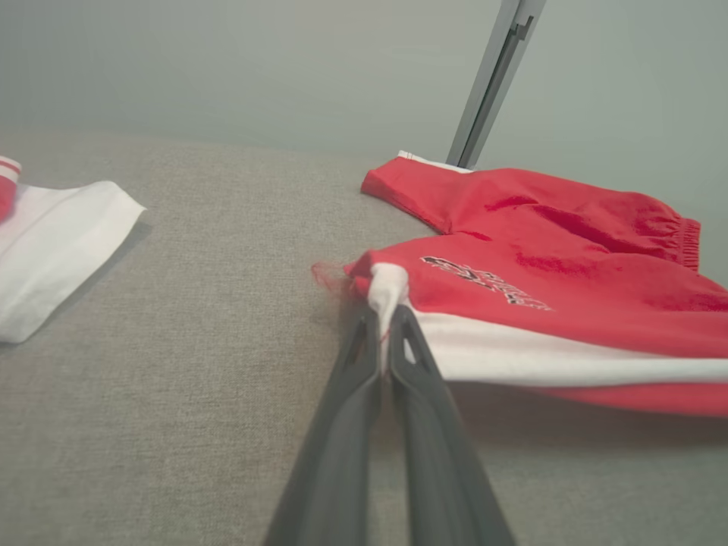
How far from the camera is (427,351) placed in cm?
8.2

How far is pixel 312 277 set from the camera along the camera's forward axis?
229 mm

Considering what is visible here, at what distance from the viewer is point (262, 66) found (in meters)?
0.541

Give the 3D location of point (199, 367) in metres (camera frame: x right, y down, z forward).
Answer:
(-0.075, 0.043, 0.177)

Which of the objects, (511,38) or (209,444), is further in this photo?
(511,38)

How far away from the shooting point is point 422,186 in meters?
0.318

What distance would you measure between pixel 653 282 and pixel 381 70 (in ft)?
1.603

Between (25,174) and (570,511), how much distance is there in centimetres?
38.4

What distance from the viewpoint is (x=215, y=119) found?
583 millimetres

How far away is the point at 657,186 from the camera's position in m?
0.814

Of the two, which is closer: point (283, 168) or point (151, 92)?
point (283, 168)

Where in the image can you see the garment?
(588, 303)

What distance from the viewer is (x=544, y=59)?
1.964 feet

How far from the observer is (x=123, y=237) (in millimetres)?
214

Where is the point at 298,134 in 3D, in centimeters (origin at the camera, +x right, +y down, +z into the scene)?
(-10.7, -22.7, 62.1)

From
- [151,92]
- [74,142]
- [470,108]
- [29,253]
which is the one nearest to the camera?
[29,253]

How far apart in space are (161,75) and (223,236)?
1.396 feet

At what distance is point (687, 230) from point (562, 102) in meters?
0.472
